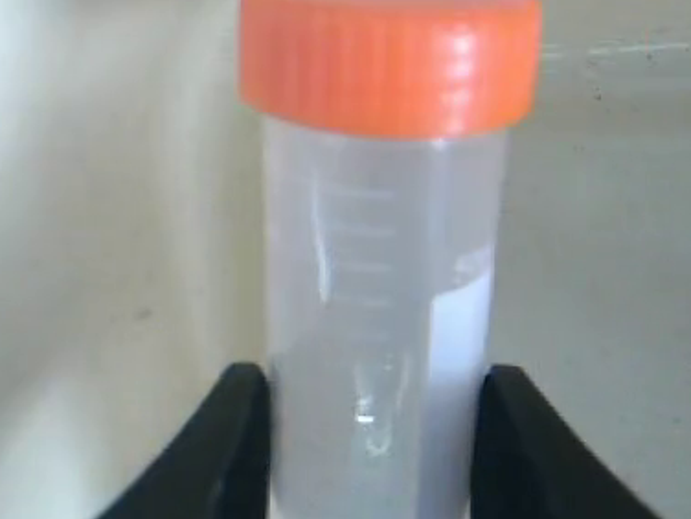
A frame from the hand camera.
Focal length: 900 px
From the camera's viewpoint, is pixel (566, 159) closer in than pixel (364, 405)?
no

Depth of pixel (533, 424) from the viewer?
10.2cm.

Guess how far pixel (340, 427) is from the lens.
It's 12.6cm away.

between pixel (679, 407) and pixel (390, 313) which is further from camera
Pixel (679, 407).

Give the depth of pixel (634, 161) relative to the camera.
The camera is 21.9cm from pixel (634, 161).

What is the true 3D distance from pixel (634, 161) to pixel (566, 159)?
About 1.6cm.

